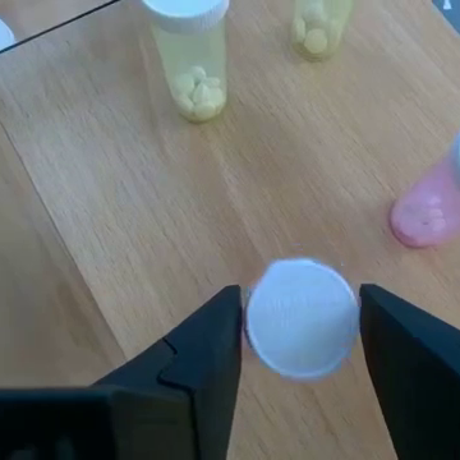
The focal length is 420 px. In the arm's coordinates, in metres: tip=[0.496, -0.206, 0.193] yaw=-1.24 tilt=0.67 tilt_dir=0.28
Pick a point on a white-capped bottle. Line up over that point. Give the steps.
White-capped bottle: at (297, 317)
Where the gripper would land: (308, 302)
Error right in the image ~ -0.004 m
Error up in the image ~ -0.005 m
Image right, in the arm's axes = (cos(yaw), sin(yaw)) = (cos(-1.24), sin(-1.24)) = (0.325, -0.946)
Image up, in the arm's axes = (-sin(yaw), cos(yaw)) = (0.946, 0.325)
Move = error right * image right + error up * image up = -0.004 * (0.325, -0.946) + (-0.005) * (0.946, 0.325) = (-0.006, 0.002) m
New position = tip + move = (0.496, -0.206) + (-0.006, 0.002) = (0.490, -0.204) m
Length of the move = sqrt((-0.006)**2 + 0.002**2) = 0.006 m
Lined up before moving (within 0.02 m)? 0.006 < 0.02, so yes
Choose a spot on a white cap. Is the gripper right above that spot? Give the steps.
White cap: at (297, 288)
Where the gripper would land: (308, 302)
Error right in the image ~ -0.004 m
Error up in the image ~ 0.001 m
Image right, in the arm's axes = (cos(yaw), sin(yaw)) = (cos(-1.24), sin(-1.24)) = (0.325, -0.946)
Image up, in the arm's axes = (-sin(yaw), cos(yaw)) = (0.946, 0.325)
Move = error right * image right + error up * image up = -0.004 * (0.325, -0.946) + 0.001 * (0.946, 0.325) = (0.000, 0.004) m
New position = tip + move = (0.496, -0.206) + (0.000, 0.004) = (0.496, -0.202) m
Length of the move = sqrt(0.000**2 + 0.004**2) = 0.004 m
Lined up (within 0.02 m)? 0.004 < 0.02, so yes
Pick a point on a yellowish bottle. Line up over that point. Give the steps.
Yellowish bottle: at (191, 58)
Where the gripper would land: (308, 302)
Error right in the image ~ -0.037 m
Error up in the image ~ 0.081 m
Image right, in the arm's axes = (cos(yaw), sin(yaw)) = (cos(-1.24), sin(-1.24)) = (0.325, -0.946)
Image up, in the arm's axes = (-sin(yaw), cos(yaw)) = (0.946, 0.325)
Move = error right * image right + error up * image up = -0.037 * (0.325, -0.946) + 0.081 * (0.946, 0.325) = (0.065, 0.061) m
New position = tip + move = (0.496, -0.206) + (0.065, 0.061) = (0.561, -0.145) m
Length of the move = sqrt(0.065**2 + 0.061**2) = 0.089 m
Lined up before moving (within 0.02 m)? 0.089 >= 0.02, so no
